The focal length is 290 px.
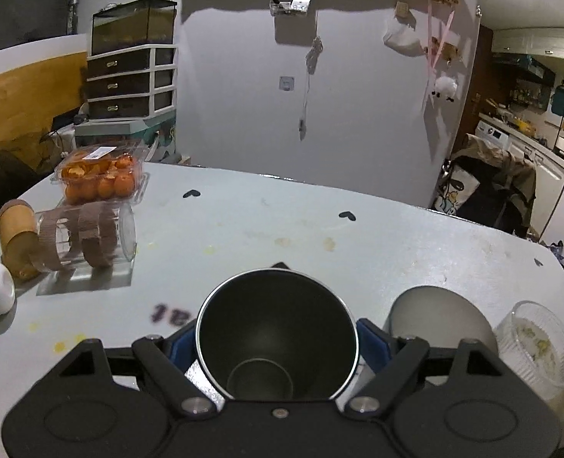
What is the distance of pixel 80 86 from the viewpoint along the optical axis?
3.357ft

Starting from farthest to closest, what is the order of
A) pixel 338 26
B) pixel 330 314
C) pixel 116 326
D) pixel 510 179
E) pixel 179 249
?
1. pixel 510 179
2. pixel 338 26
3. pixel 179 249
4. pixel 116 326
5. pixel 330 314

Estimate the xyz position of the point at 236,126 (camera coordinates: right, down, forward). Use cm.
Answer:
(-18.5, -41.6, 110.1)

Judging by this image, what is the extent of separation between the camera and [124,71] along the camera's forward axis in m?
0.815

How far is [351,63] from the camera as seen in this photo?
0.878m

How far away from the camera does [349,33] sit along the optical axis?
81.7cm

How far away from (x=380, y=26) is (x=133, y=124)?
925mm

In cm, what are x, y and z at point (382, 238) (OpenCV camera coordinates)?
(14.5, 1.2, 39.9)

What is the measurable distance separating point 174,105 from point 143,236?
36.74 inches

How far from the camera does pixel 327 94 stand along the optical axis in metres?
0.963

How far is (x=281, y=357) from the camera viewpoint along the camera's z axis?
0.507 feet

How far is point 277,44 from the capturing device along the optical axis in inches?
35.06

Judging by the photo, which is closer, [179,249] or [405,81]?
[179,249]

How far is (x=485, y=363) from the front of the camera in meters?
0.063

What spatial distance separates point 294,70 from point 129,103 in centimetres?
62.1

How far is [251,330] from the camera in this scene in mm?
152

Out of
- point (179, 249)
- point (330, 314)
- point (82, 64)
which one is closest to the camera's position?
point (330, 314)

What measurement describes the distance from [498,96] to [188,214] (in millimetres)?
3446

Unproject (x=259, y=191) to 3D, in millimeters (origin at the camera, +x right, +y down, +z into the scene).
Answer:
(-37, -64, 483)

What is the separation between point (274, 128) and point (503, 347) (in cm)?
107.2

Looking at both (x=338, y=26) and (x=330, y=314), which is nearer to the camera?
(x=330, y=314)

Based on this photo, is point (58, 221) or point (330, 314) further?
point (58, 221)

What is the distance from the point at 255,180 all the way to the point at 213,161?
0.751m
